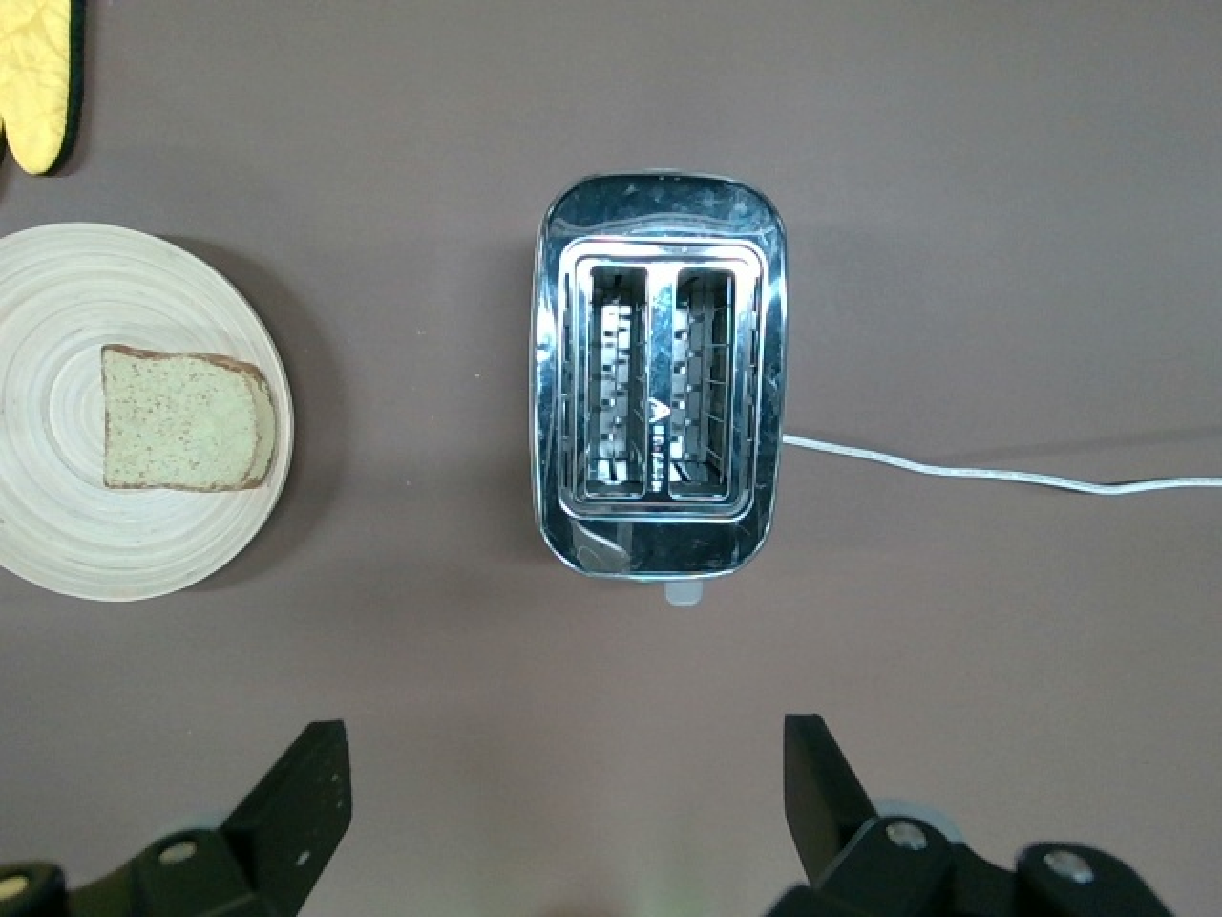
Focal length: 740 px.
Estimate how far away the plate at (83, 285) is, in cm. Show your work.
Physical span ≈ 29.2 cm
Edges: (146, 235), (146, 597)
Span in the image = 597 − 235 = 362 px
Distance from the camera = focal length × physical span / span in the image = 740 × 29.2 / 362 = 59.7 cm
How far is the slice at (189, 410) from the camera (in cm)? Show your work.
Physical span ≈ 11.2 cm
Edges: (189, 354), (189, 490)
Span in the image = 490 − 354 = 136 px
Distance from the camera = focal length × physical span / span in the image = 740 × 11.2 / 136 = 60.9 cm
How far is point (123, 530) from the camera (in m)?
0.62
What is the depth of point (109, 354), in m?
0.59
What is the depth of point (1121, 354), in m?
0.63
